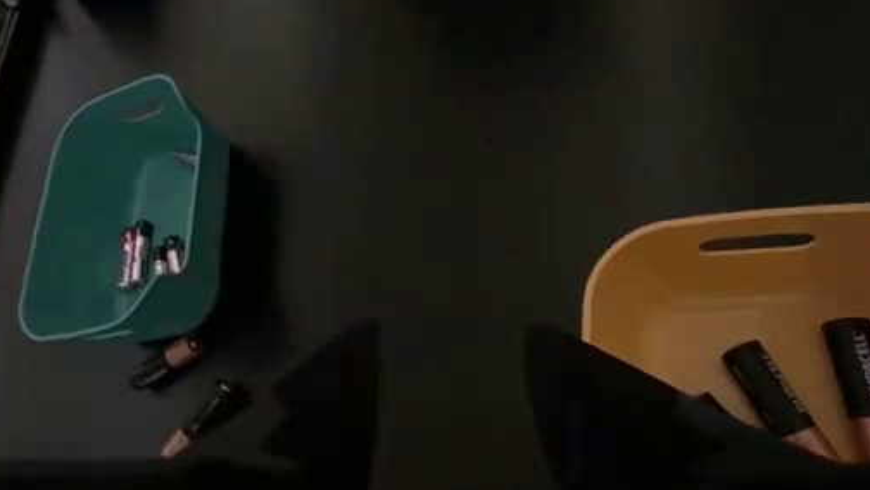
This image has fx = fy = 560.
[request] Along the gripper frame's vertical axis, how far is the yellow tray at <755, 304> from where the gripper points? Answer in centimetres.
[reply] down 3.7
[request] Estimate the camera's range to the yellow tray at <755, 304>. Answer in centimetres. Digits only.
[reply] 21.0
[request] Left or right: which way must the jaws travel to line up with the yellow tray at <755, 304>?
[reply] right
